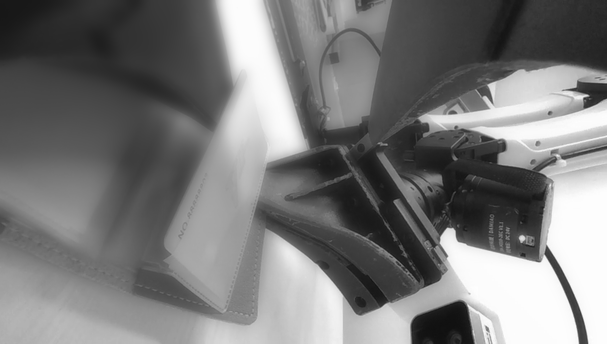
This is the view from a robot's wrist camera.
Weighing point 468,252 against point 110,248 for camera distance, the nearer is point 110,248.
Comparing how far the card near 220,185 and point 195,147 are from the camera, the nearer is the card near 220,185.
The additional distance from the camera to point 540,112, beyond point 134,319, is 0.277 m.
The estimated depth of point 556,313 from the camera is 0.492 m.
